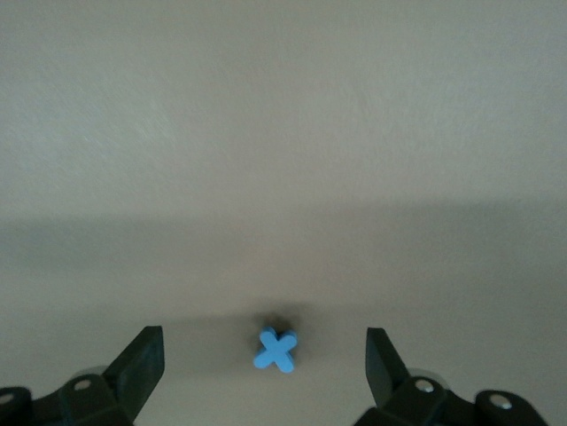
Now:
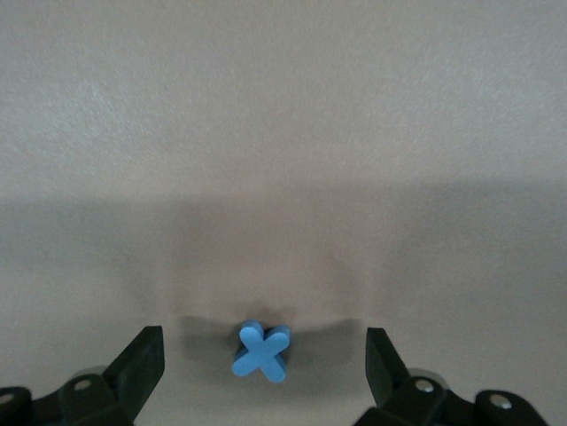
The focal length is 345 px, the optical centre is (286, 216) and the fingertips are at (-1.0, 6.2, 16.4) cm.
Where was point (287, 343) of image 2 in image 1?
[295, 343]
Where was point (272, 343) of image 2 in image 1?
[284, 343]
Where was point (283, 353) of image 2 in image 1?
[292, 350]
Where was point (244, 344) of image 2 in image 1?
[263, 344]
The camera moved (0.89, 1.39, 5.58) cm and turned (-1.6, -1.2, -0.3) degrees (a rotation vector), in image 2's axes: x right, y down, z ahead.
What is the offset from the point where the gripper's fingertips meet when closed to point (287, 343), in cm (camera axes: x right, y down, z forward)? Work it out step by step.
Same point in image 1: (295, 343)
Lens distortion: small
Corrected for the turn = (295, 343) rotated by (1.6, 1.2, 0.3) degrees = (301, 332)
Shift in x = 301 - 287 = 14 px
Pixels from centre = 301 - 286 = 15 px
Depth = (focal length * move right - pixels from centre * move ahead) / shift = (345 * 0.89 - 15 * 5.58) / 14 = (307.05 - 83.7) / 14 = 223.35 / 14 = 16.0 cm
Right of the camera = (x - centre x) * depth / focal length = (287 - 286) * 16.0 / 345 = 0.0 cm
Down from the camera = (y - centre y) * depth / focal length = (343 - 216) * 16.0 / 345 = 5.9 cm
Offset = (right, down, depth) - fingertips = (0.0, 5.9, 16.0) - (-1.0, 6.2, 16.4) = (1.0, -0.3, -0.4) cm
Between the fingers? yes
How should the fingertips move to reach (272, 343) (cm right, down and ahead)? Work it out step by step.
Same point in image 1: (284, 343)
Lens distortion: small
Corrected for the turn = (284, 343) rotated by (1.6, 1.2, 0.3) degrees = (291, 332)
Shift in x = 291 - 272 = 19 px
Pixels from centre = 291 - 286 = 5 px
Depth = (focal length * move right - pixels from centre * move ahead) / shift = (345 * 0.89 - 5 * 5.58) / 19 = (307.05 - 27.9) / 19 = 279.15 / 19 = 14.7 cm
Right of the camera = (x - centre x) * depth / focal length = (272 - 286) * 14.7 / 345 = -0.6 cm
Down from the camera = (y - centre y) * depth / focal length = (343 - 216) * 14.7 / 345 = 5.4 cm
Offset = (right, down, depth) - fingertips = (-0.6, 5.4, 14.7) - (-1.0, 6.2, 16.4) = (0.4, -0.8, -1.7) cm
Between the fingers? yes
